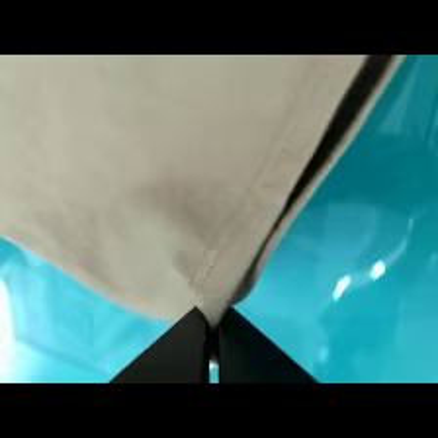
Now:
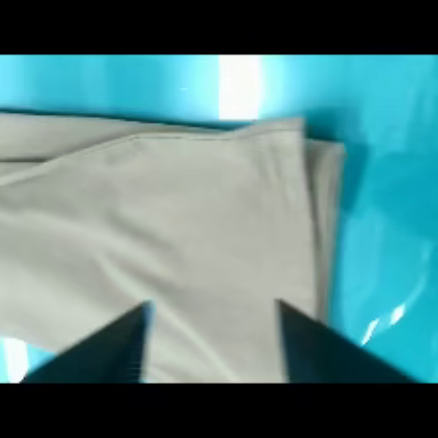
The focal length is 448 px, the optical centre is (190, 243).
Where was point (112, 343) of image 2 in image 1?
on the gripper
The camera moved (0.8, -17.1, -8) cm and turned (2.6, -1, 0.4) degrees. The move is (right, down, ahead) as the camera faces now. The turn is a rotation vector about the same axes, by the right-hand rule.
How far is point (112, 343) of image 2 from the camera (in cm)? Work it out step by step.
Match in image 1: it moves with the camera, so can't triangulate
Depth ≈ 12.8 cm
